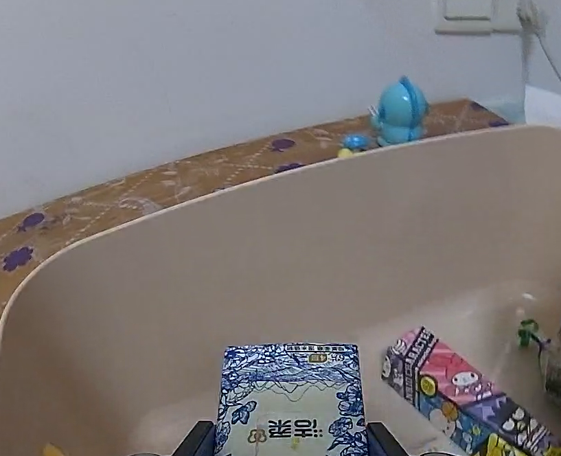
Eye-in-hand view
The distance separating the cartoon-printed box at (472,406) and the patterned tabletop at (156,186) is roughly 13.3 inches.
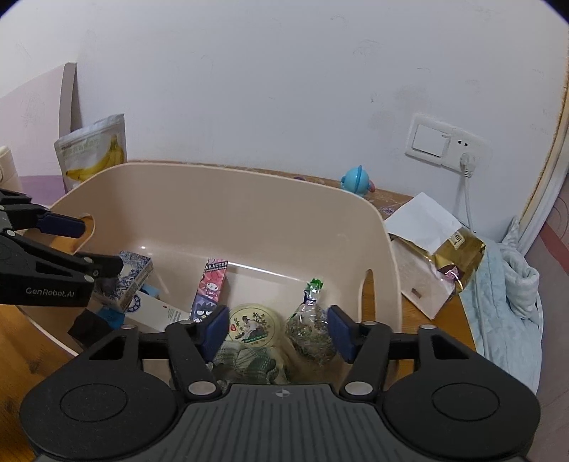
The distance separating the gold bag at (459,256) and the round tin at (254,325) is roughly 9.7 inches.
